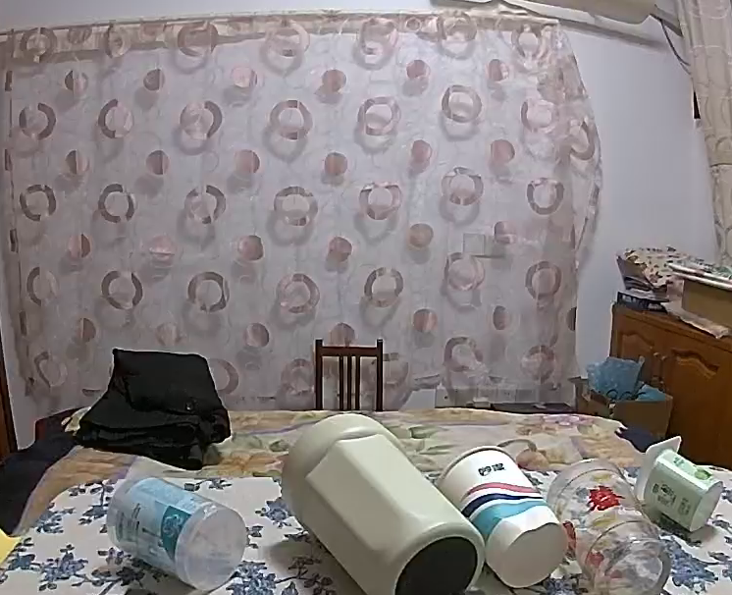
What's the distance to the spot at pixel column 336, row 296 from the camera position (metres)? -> About 2.17 m.
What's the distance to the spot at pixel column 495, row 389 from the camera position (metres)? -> About 2.26 m.
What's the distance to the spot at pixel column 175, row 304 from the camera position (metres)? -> About 2.09 m.
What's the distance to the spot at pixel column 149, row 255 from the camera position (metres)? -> About 2.06 m.
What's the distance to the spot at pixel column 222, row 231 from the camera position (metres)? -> About 2.10 m.
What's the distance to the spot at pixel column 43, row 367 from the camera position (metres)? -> About 2.04 m.
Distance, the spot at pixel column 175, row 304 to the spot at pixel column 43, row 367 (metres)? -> About 0.57 m.
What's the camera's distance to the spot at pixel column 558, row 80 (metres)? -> About 2.19 m.
